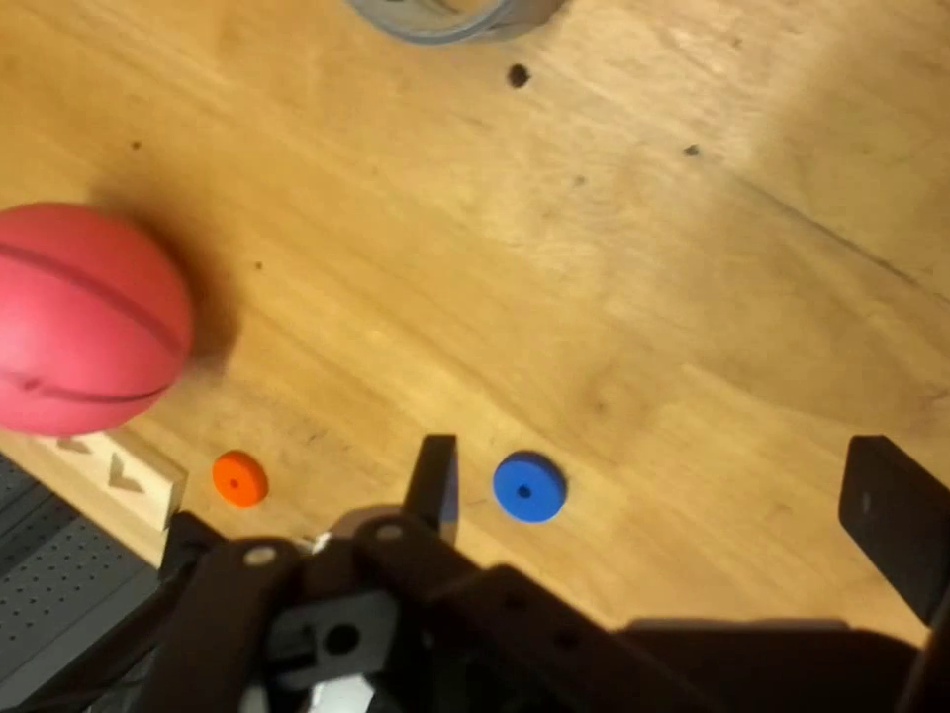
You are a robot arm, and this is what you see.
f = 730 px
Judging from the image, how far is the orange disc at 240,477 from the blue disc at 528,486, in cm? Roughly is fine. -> 20
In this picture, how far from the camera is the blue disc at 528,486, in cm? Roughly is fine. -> 37
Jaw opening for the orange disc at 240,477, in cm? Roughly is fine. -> 4
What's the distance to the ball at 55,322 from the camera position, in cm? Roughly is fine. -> 33
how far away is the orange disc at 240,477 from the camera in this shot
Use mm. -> 455
